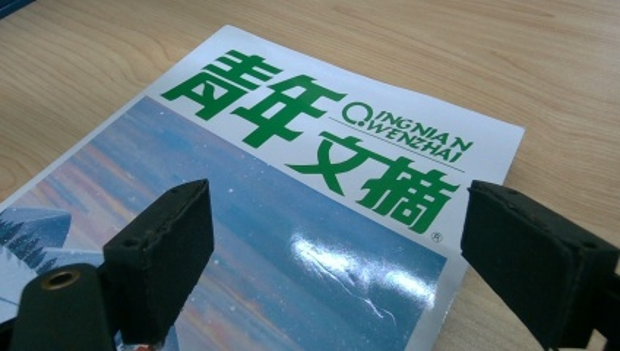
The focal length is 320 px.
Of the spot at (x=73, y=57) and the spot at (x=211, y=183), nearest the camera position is the spot at (x=211, y=183).
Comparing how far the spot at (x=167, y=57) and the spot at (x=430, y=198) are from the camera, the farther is the spot at (x=167, y=57).
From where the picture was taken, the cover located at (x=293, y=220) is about 13.3 centimeters away.
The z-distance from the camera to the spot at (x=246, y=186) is 14.3 centimeters.
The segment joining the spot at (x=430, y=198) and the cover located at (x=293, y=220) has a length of 5.8 centimeters.
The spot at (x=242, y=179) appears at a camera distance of 14.6 centimeters.
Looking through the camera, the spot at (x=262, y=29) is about 23.2 centimeters away.
